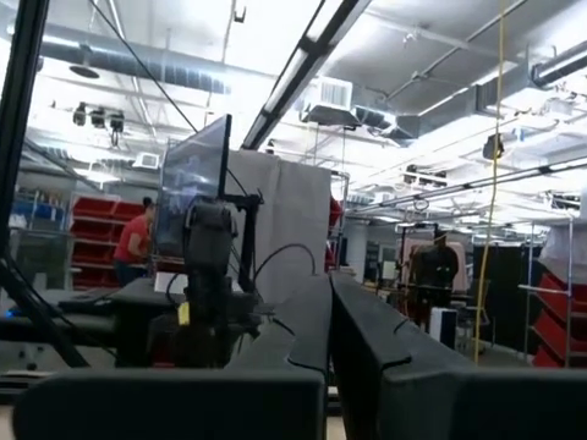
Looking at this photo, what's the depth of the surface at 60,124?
Around 5.20 meters.
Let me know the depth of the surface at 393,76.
Around 4.16 meters.
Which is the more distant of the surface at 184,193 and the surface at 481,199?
The surface at 481,199.
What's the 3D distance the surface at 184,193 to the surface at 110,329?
Around 0.51 meters.
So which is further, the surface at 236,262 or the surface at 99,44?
The surface at 99,44.
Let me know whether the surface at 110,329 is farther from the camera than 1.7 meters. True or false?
False.
